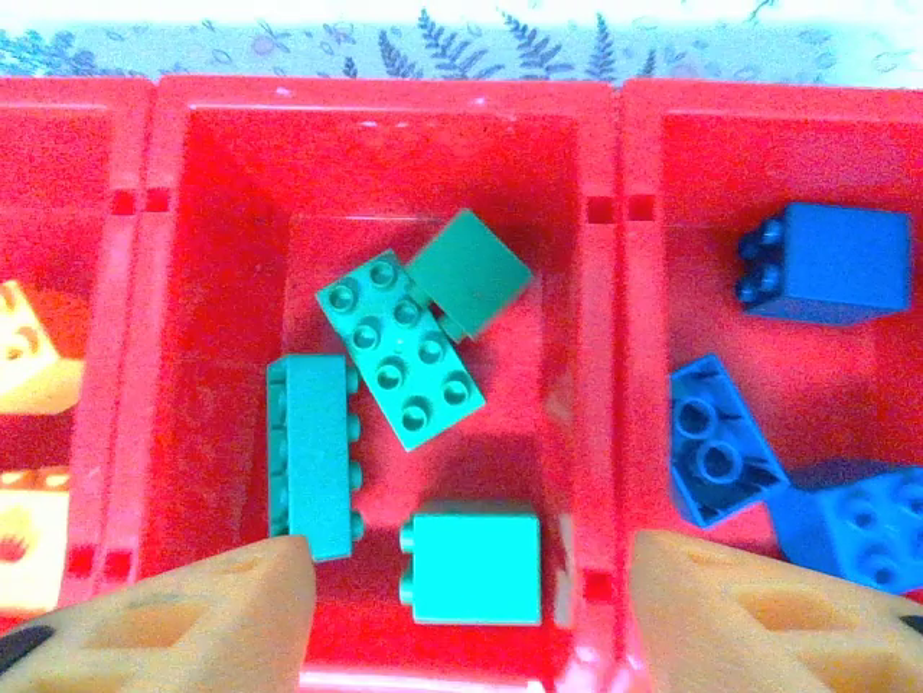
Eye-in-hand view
### Counting the blue brick at (828, 266) and the orange lego at (43, 324), how many lie further left in the image than the orange lego at (43, 324): none or one?
none

### If you scatter-plot the objects' pixel coordinates on matplotlib's default y-up axes without inverting them, which of the green brick at (476, 563) or the orange lego at (43, 324) is plotted lower?
the orange lego

### If I put my fingers on the left side of the blue brick at (828, 266), from the camera's view, are they between the blue brick at (828, 266) and the green brick at (476, 563)?
yes

### A tool is carried from the green brick at (476, 563) straight over to the orange lego at (43, 324). Does it head right or left in the picture?
left

